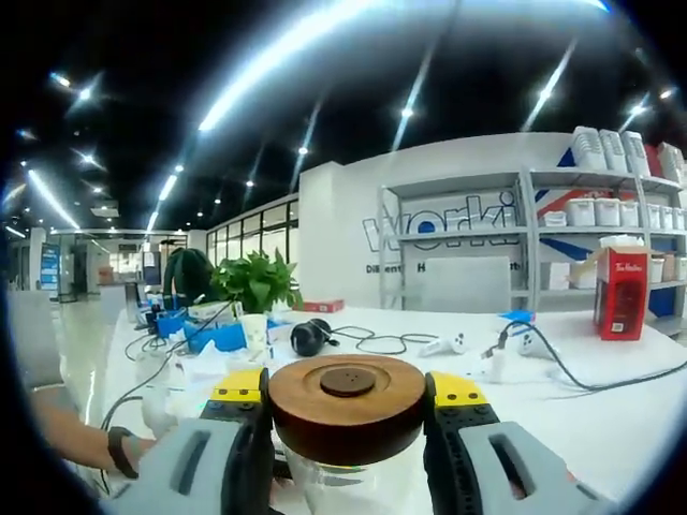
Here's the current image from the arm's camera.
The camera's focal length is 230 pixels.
The estimated depth of the point at column 310, row 175 from the camera is 3.3 m.
Looking through the camera, the point at column 531, row 147 is about 1.8 m away.
Measured from the camera, the farther of the point at column 402, row 422 and the point at column 289, row 96 is the point at column 289, row 96.
The camera sees the point at column 502, row 277 at a depth of 0.9 m.
Between the point at column 469, row 163 and the point at column 289, row 96, the distance is 2.2 m.
The point at column 469, row 163 lies at roughly 2.3 m from the camera.
